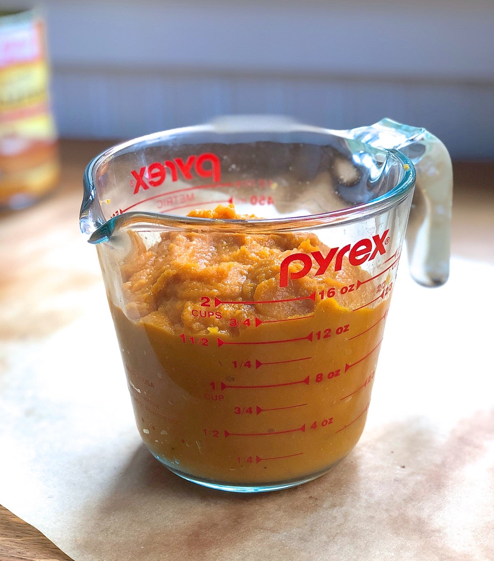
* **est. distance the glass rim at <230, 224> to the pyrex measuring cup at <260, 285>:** 27 mm
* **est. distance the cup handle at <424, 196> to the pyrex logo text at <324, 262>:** 87 mm
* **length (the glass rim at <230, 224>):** 110 mm
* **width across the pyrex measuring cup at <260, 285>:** 134 mm
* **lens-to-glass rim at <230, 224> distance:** 350 mm
